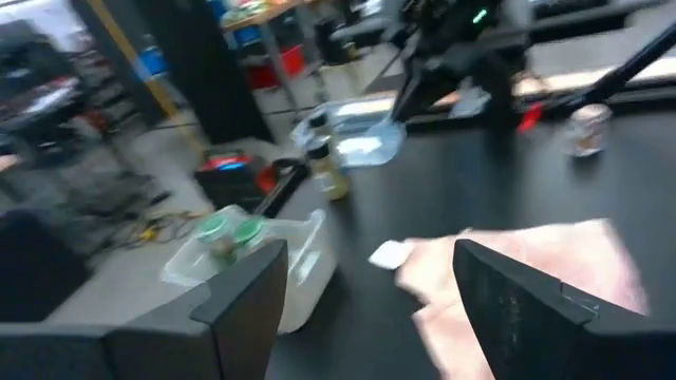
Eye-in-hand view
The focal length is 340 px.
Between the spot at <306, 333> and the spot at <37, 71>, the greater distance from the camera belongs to the spot at <37, 71>.
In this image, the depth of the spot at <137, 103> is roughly 4.54 meters.
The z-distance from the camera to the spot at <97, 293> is 2.12 meters.
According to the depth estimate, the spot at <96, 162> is 3.77 meters from the camera.
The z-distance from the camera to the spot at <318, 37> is 3.45 meters.
